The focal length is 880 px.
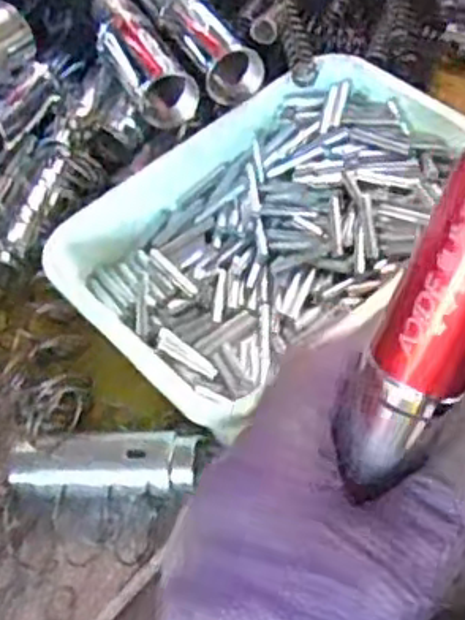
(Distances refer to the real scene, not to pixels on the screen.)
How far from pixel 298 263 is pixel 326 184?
39 mm

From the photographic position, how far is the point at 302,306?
36.7cm

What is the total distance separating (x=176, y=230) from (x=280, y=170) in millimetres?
54

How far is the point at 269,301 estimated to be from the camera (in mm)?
375

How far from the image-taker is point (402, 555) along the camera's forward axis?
9.07 inches

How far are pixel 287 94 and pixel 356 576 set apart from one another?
0.240 m

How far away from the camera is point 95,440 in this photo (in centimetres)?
33.1

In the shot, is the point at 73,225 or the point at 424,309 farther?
the point at 73,225

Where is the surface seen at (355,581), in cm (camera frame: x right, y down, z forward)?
(3.2, 7.0, 22.5)

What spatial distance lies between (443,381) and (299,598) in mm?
66

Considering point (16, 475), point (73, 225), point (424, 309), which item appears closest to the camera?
point (424, 309)

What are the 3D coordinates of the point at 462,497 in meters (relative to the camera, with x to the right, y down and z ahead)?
(0.063, 0.051, 0.238)

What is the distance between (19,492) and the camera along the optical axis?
0.332 m

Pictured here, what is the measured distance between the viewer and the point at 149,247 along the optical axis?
383 millimetres

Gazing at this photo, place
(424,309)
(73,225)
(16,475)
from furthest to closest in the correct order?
(73,225)
(16,475)
(424,309)

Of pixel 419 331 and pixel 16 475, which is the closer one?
pixel 419 331

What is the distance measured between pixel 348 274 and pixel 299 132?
0.080m

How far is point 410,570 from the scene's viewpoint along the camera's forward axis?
0.230 m

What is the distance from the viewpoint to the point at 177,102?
1.296ft

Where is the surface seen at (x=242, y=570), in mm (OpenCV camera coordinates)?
(3, 67, 230)

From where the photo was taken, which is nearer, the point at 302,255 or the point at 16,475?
the point at 16,475

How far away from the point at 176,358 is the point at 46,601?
0.101m

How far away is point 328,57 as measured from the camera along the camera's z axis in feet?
1.330
